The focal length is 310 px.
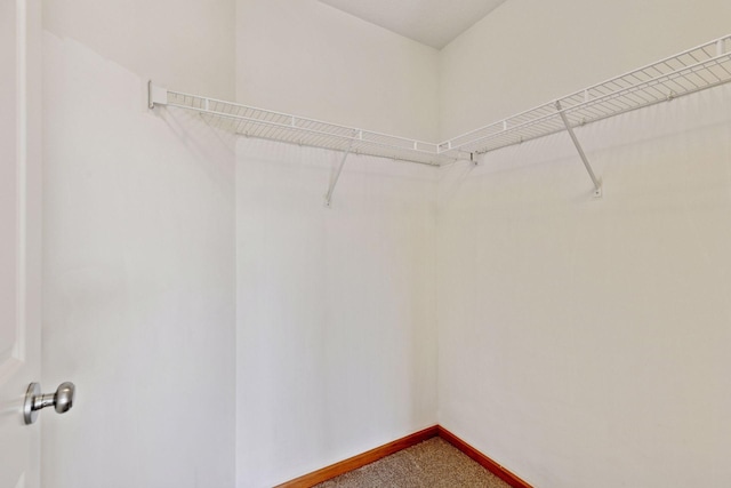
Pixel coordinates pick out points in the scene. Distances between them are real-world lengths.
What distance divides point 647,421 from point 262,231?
1751 millimetres

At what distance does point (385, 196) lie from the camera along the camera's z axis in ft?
6.18

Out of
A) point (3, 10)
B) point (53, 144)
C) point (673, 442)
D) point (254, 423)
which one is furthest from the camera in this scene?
point (254, 423)

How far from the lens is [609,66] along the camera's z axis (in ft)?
4.12

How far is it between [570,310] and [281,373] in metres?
1.39

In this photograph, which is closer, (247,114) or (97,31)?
(97,31)

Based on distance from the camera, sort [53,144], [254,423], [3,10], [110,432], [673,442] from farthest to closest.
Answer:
1. [254,423]
2. [673,442]
3. [110,432]
4. [53,144]
5. [3,10]

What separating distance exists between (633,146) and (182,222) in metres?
1.73

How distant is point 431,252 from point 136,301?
1.59m

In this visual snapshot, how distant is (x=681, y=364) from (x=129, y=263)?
189 cm

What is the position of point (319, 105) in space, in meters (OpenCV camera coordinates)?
(-0.25, -0.74, 1.67)

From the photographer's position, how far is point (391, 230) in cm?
190

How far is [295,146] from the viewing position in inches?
63.1

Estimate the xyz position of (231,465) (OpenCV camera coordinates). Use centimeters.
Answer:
(-61, 101, 142)

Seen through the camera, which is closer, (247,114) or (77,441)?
(77,441)

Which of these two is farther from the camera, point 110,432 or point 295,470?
point 295,470

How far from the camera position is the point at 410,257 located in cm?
198

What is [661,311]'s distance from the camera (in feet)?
3.68

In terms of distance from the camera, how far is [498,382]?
1707mm

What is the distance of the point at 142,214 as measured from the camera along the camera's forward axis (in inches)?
40.4

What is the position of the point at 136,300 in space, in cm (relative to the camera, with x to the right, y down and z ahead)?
(-75, 18, 102)

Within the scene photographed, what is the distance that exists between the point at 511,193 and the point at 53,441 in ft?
6.30

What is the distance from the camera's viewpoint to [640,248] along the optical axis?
3.84 feet
